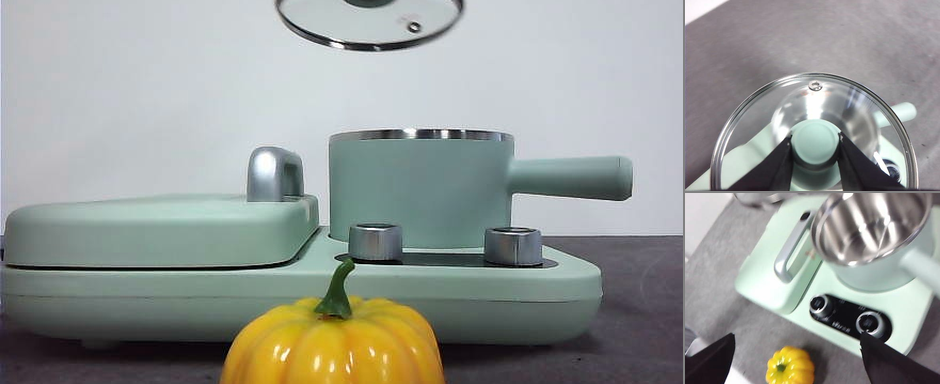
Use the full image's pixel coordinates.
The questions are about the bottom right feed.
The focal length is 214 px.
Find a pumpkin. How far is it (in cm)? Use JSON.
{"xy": [789, 373], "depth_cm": 33.7}
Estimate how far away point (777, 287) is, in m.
0.378
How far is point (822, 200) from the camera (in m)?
0.420
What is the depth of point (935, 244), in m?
0.305
